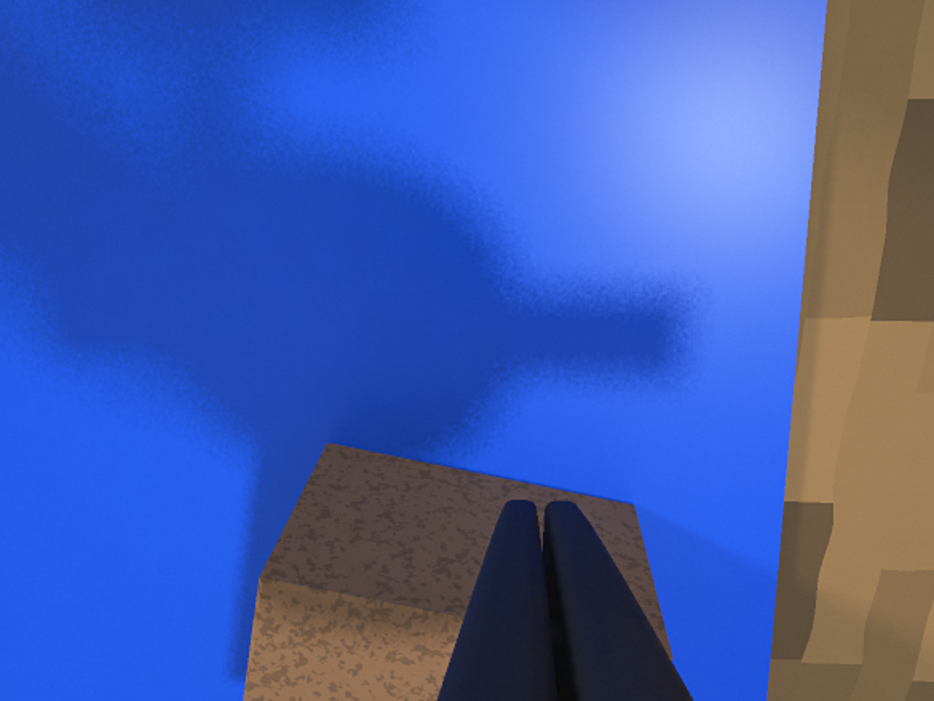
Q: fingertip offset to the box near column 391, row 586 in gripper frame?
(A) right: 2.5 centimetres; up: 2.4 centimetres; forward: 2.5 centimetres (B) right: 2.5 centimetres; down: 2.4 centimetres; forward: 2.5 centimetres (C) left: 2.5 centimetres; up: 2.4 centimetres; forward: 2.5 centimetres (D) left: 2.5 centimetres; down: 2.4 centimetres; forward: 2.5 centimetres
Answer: (D)
